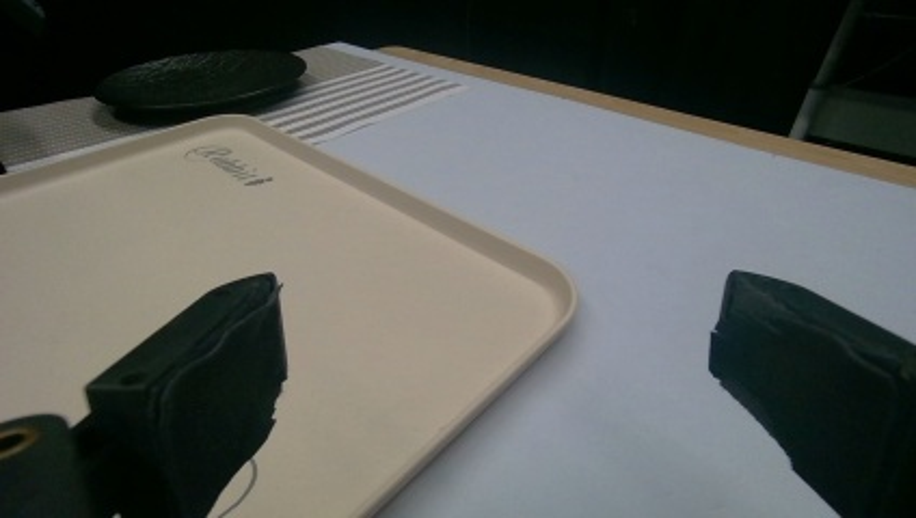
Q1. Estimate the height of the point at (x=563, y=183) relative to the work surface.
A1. 0 millimetres

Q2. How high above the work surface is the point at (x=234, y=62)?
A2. 15 millimetres

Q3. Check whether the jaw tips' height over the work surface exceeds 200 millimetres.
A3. no

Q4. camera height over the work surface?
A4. 160 millimetres

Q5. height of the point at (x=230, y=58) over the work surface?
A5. 17 millimetres

